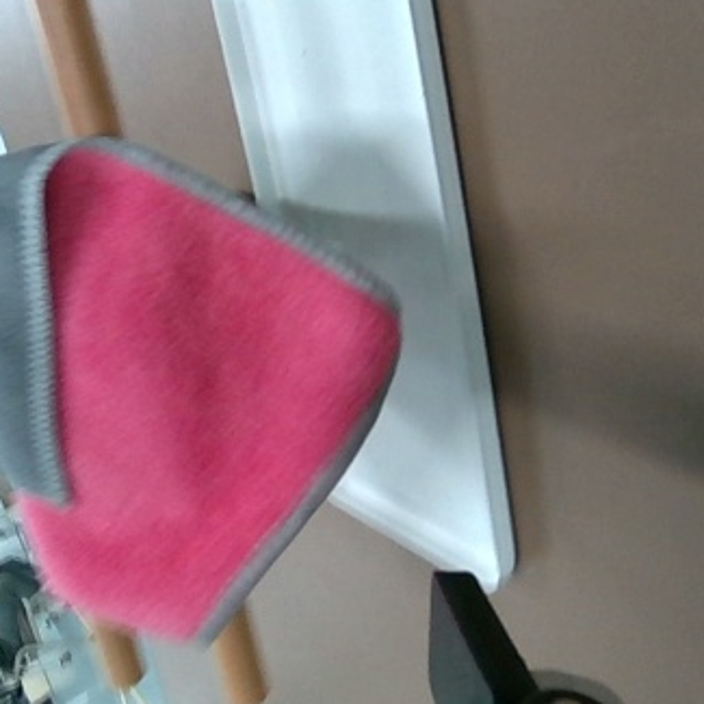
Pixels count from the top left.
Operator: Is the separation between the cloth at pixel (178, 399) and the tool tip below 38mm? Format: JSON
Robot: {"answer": false}
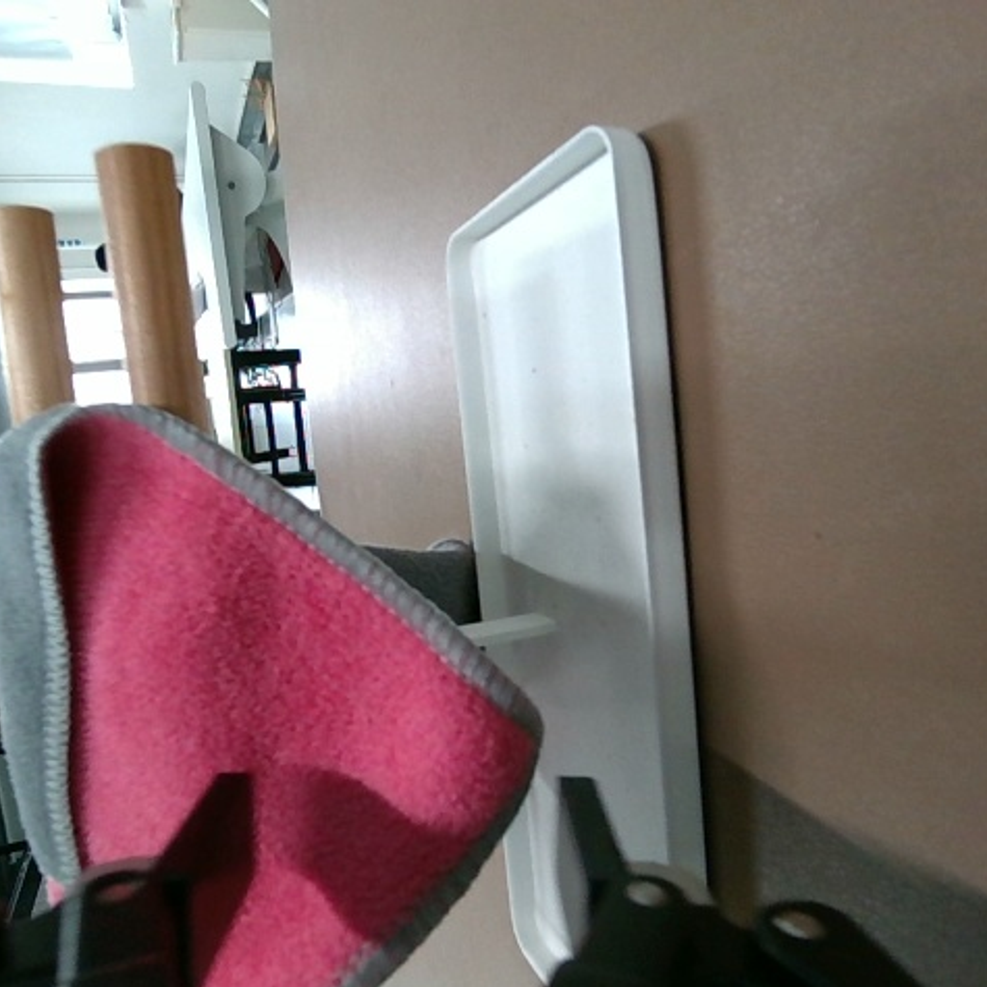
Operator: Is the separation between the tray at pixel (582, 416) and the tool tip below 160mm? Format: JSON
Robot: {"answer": true}
